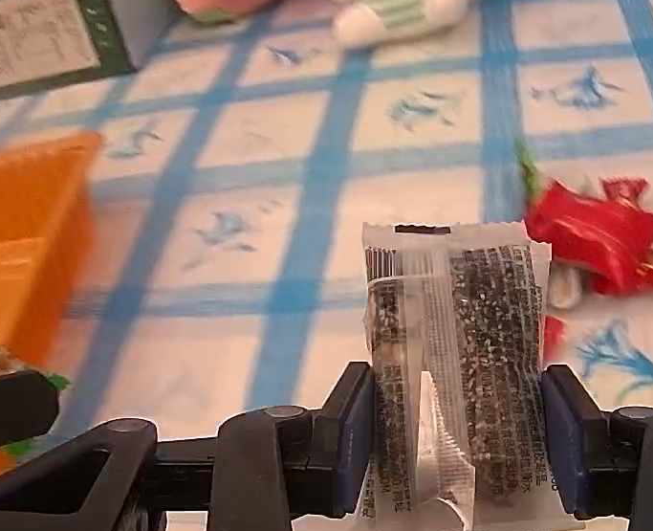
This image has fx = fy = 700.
What's the straight distance from the point at [2, 369] over to the point at [530, 11] in millimeters? Tell me briefly.
Just about 520 millimetres.
am i right that the point at [253, 530] is further from camera than the point at [10, 168]
Return a boolean.
False
Which is nearer in depth, the point at [2, 369] or the point at [598, 475]? Tell me briefly.
Looks like the point at [598, 475].
